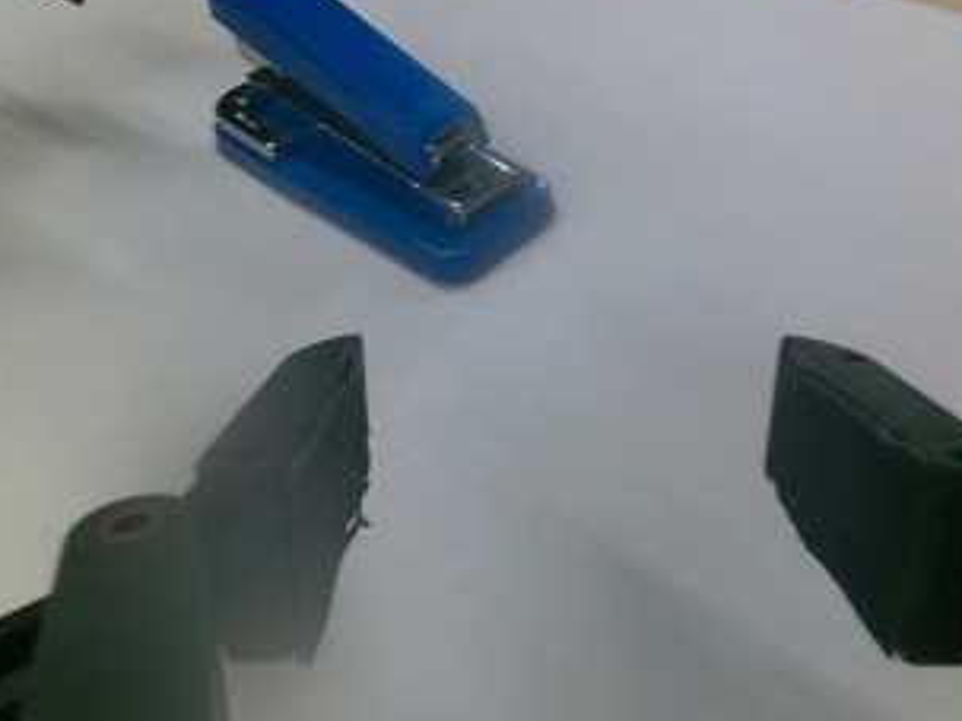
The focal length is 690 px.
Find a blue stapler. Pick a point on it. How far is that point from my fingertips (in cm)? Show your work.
Where the fingertips would meet: pixel (561, 379), depth ≈ 11.2 cm
Blue stapler: pixel (347, 125), depth ≈ 21.8 cm
Forward = object depth − fingertip depth = 21.8 − 11.2 = 10.6 cm
Right of the fingertips ≈ -5.9 cm
Down from the fingertips ≈ -7.4 cm
Distance = √(forward² + right² + down²) = √(10.6² + (-5.9)² + (-7.4)²) = 14.2 cm
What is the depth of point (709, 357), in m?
0.177
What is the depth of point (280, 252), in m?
0.216
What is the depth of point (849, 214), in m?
0.210
